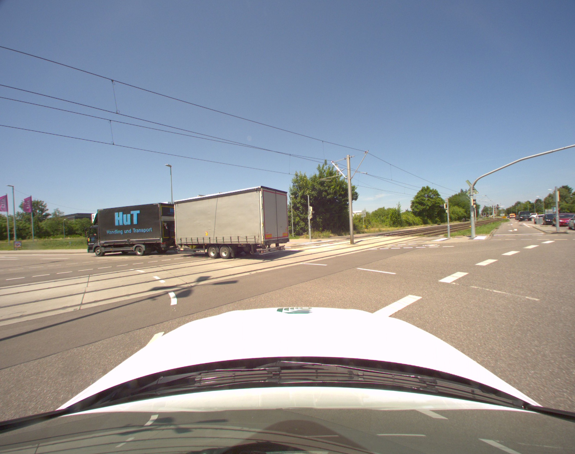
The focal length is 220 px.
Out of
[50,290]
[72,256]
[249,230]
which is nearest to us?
[50,290]

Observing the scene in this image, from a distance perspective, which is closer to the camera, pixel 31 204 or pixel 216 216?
pixel 216 216

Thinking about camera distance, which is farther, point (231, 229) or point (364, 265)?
point (231, 229)

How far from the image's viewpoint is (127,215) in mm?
16006

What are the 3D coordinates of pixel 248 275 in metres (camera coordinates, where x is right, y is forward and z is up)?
(-1.53, 7.60, -1.74)

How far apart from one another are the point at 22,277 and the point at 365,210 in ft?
151

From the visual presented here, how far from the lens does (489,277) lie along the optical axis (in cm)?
545

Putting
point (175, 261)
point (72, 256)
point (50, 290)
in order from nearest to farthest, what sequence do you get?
point (50, 290) < point (175, 261) < point (72, 256)

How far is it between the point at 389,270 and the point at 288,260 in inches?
194

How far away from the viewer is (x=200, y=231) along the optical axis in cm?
1310

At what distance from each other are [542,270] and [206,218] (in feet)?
45.6

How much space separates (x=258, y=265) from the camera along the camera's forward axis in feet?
32.2

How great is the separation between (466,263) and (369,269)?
3202 millimetres

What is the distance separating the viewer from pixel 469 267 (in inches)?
262

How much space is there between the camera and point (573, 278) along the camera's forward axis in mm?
5022

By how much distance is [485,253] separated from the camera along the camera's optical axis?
29.8 ft

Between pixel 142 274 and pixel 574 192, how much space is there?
119937mm

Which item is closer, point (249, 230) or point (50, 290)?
point (50, 290)

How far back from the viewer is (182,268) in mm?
9828

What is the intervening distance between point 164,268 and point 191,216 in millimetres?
4461

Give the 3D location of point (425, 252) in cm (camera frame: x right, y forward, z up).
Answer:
(656, 1053, -129)

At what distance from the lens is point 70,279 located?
8.49m

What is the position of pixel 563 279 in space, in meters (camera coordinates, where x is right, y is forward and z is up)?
(6.37, 5.04, -1.24)
